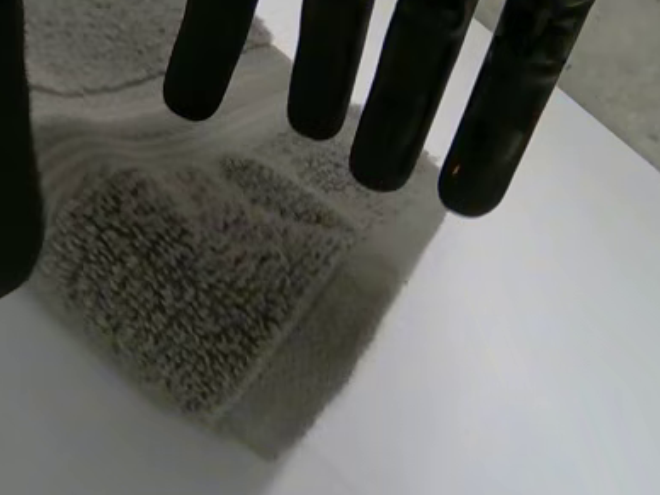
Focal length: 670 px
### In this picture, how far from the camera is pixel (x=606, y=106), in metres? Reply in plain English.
Pixel (x=606, y=106) has a depth from the camera of 0.630 m.

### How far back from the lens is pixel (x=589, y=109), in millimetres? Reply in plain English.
Seen from the camera, pixel (x=589, y=109) lies at a depth of 635 mm.

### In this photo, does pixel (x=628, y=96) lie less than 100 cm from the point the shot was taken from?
Yes.

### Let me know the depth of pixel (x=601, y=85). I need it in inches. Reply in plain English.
Relative to the camera, pixel (x=601, y=85) sits at a depth of 24.5 in.

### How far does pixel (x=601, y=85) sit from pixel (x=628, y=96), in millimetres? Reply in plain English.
As the crow flies, pixel (x=628, y=96) to pixel (x=601, y=85) is 24 mm.

